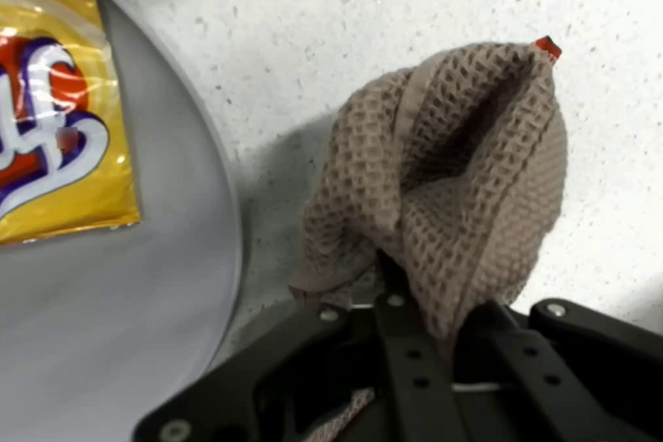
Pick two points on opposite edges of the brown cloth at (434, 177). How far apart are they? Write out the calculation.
Physical size ≈ 6.4 cm
Opposite edges: (330, 138), (552, 223)
Size in the image = √((552 − 330)² + (223 − 138)²) = 238 px
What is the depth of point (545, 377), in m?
0.088
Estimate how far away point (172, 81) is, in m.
0.175
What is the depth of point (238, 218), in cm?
20.4
